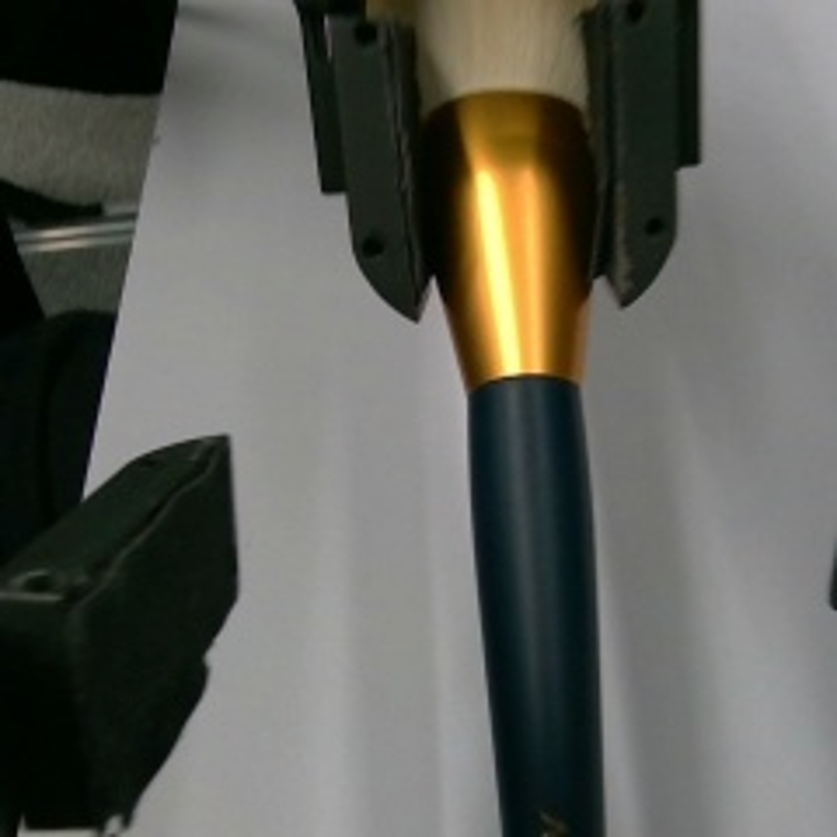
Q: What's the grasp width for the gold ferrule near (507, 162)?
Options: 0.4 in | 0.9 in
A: 0.9 in
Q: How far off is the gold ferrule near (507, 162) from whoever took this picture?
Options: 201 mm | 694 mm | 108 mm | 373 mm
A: 108 mm
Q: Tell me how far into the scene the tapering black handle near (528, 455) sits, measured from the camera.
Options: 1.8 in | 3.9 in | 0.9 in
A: 3.9 in
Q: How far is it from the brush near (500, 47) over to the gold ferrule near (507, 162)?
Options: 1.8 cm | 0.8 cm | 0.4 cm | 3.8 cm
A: 1.8 cm
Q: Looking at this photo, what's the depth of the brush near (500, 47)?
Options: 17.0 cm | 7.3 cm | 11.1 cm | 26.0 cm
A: 11.1 cm
